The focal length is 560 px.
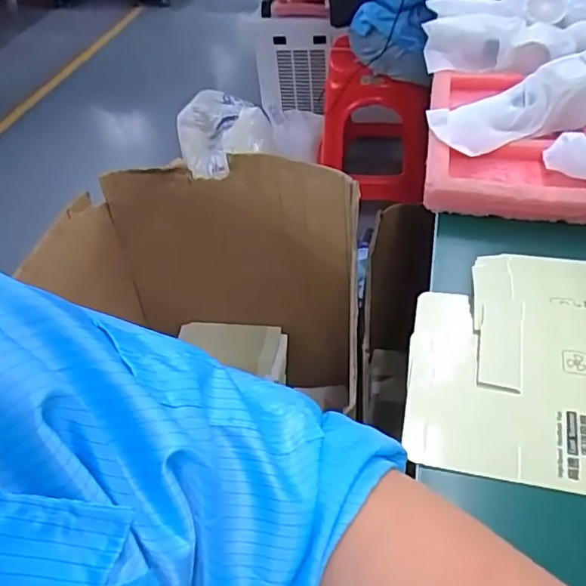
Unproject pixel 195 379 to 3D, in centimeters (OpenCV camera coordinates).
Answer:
(-4.7, 4.2, 26.8)

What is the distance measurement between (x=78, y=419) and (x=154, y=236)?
2.946ft

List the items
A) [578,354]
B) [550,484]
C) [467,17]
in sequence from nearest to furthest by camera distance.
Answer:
[550,484] → [578,354] → [467,17]

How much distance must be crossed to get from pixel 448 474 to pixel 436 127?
0.396 m

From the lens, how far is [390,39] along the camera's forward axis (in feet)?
4.265

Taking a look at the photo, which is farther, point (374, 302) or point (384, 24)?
point (384, 24)

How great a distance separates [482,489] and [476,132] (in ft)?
1.322

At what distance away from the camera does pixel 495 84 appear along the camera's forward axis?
69.7 cm

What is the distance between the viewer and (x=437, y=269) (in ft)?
1.883

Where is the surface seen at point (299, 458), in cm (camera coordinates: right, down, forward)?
(0.3, 8.9, 29.8)

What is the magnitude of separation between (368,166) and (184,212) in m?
1.442

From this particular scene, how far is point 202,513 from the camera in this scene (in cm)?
23.7

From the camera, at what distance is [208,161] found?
5.520ft

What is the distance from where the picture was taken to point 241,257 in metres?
1.070

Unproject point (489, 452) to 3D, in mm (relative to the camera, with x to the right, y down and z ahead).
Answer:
(129, 104, 363)

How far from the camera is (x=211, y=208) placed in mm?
1006

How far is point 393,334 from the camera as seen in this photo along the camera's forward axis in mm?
1069

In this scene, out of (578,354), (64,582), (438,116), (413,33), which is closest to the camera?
(64,582)

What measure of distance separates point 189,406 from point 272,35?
1838mm

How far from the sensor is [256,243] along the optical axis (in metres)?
1.046

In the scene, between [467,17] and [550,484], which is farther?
[467,17]

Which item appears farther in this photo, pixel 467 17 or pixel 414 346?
pixel 467 17

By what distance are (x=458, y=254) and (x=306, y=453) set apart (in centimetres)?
32.7
